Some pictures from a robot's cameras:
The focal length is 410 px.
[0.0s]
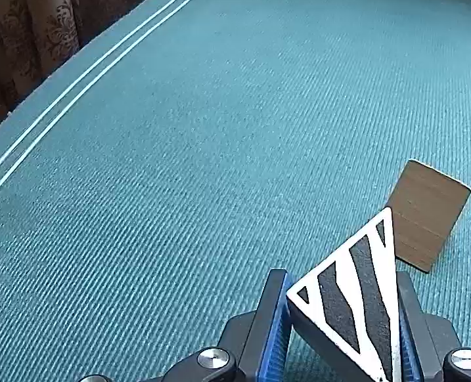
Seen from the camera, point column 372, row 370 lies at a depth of 85 mm.
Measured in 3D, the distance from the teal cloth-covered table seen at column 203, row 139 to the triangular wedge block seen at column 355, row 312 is 139 mm.
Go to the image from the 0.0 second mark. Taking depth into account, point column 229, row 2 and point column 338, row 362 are 326 mm apart.
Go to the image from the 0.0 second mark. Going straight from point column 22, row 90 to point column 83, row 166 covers 546 mm.
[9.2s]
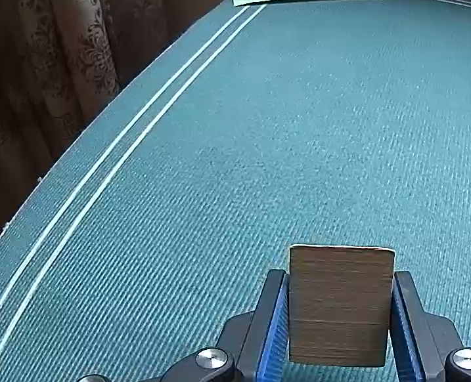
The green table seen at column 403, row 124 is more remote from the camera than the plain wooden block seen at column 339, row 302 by 108 mm.
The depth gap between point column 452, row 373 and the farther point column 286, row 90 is 185 mm.
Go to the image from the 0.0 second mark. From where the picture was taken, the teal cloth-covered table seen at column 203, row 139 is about 213 mm away.
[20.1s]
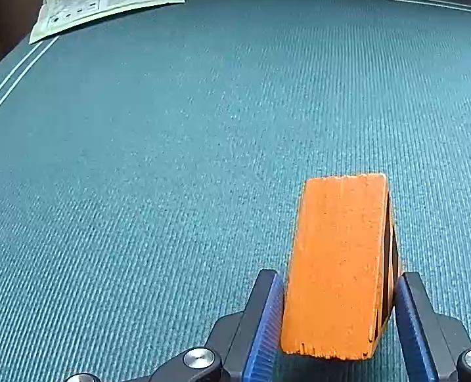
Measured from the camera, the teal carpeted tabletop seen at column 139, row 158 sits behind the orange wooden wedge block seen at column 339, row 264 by 94 mm.
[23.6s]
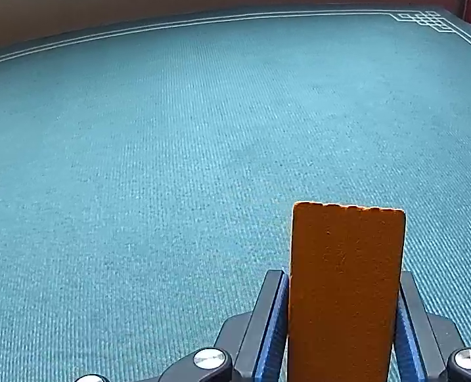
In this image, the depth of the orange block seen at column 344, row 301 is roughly 101 mm.
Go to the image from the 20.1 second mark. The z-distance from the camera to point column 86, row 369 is 134 mm.
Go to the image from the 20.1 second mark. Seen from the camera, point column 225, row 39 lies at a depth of 276 mm.
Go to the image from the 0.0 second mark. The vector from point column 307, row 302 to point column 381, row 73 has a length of 199 mm.
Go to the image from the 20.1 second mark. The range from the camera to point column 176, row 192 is 185 mm.
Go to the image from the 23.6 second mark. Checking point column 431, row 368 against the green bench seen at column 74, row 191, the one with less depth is point column 431, row 368.
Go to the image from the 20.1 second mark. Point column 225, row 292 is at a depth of 150 mm.
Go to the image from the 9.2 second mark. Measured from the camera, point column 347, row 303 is 109 mm away.
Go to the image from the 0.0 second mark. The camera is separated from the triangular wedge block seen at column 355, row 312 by 95 mm.
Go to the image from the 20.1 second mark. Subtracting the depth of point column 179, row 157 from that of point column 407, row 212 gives -36 mm.
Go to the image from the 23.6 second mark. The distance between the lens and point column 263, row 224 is 223 mm.
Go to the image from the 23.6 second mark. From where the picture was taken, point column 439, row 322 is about 86 mm away.
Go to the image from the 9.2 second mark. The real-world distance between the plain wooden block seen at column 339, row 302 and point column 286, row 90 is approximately 173 mm.
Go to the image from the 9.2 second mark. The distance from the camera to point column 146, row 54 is 616 mm.
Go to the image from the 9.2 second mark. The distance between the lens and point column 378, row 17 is 316 mm.
